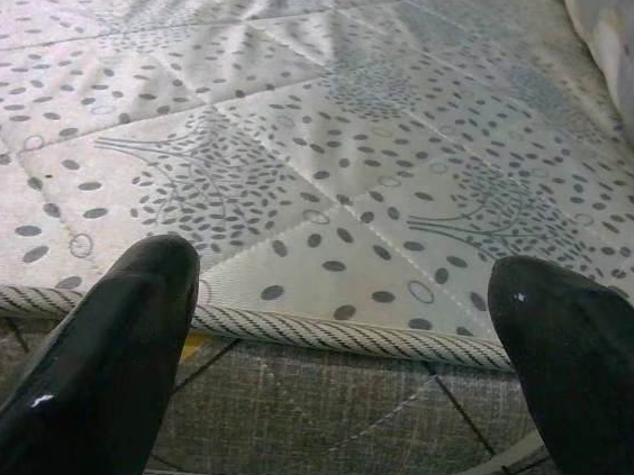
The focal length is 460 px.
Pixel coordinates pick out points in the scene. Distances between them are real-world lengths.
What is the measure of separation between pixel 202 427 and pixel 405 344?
7.6 cm

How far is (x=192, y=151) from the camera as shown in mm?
220

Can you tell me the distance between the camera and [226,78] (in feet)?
0.916

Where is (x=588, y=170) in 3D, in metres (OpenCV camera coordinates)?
(0.164, -0.041, 0.276)

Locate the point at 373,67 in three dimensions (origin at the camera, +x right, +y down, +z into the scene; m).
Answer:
(0.041, -0.121, 0.328)

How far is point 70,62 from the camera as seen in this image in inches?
10.38

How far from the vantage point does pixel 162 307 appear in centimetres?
7.8

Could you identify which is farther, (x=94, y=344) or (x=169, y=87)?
(x=169, y=87)

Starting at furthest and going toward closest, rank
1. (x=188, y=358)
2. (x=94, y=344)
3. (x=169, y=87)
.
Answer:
(x=169, y=87), (x=188, y=358), (x=94, y=344)

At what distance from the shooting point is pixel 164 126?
232mm

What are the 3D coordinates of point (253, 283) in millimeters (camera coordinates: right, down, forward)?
(-23, 17, 169)

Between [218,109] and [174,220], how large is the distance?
0.303 ft

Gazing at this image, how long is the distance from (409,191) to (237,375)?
12.3cm

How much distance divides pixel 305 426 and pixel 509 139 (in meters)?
0.217

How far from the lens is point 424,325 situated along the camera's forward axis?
169 millimetres

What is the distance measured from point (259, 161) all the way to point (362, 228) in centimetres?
6.3

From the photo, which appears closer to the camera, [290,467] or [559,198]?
[290,467]

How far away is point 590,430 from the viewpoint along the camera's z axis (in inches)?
2.67

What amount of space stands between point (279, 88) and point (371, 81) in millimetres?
69

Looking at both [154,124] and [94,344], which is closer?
[94,344]

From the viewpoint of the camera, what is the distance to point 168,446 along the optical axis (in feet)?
0.534

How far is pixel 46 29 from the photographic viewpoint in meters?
0.290

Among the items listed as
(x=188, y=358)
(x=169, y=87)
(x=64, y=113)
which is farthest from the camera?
(x=169, y=87)
